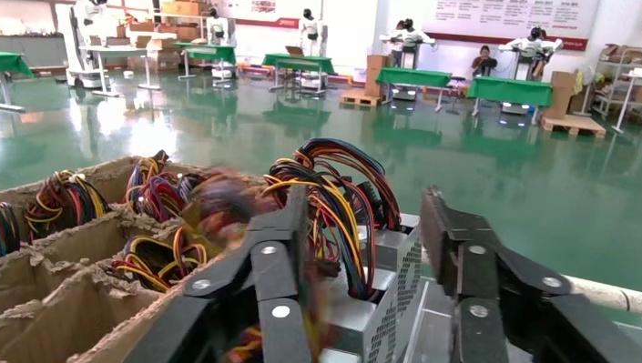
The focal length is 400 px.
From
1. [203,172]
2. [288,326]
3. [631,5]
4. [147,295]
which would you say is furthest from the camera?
[631,5]

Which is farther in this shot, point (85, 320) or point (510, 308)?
point (85, 320)

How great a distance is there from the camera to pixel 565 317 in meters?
0.088

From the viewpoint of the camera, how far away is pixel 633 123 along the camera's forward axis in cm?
536.8

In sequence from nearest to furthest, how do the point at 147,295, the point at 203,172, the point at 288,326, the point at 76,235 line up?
1. the point at 288,326
2. the point at 147,295
3. the point at 76,235
4. the point at 203,172

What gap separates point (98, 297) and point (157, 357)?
10.78 inches

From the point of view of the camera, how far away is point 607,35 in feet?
17.529

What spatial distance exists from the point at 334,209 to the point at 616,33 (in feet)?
22.219

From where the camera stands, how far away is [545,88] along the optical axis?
4819 mm

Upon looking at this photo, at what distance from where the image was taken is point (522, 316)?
0.103 meters

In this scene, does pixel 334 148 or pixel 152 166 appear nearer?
pixel 334 148

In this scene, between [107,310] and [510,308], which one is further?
[107,310]

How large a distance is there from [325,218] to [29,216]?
323 mm

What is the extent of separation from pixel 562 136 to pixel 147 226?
17.377 feet

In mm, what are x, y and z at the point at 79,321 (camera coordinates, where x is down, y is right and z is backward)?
(106, -181, -302)

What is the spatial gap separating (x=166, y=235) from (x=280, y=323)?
31.5 cm

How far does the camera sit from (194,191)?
0.393 metres

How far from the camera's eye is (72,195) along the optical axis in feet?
1.307

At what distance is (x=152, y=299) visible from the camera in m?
0.286

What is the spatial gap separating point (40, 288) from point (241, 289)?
328 mm

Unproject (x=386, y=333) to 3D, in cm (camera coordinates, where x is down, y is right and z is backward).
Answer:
(12.0, 5.2, -30.8)

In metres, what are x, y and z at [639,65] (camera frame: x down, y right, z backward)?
(-1.560, 4.264, -5.118)

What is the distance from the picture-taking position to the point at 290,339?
3.25 inches
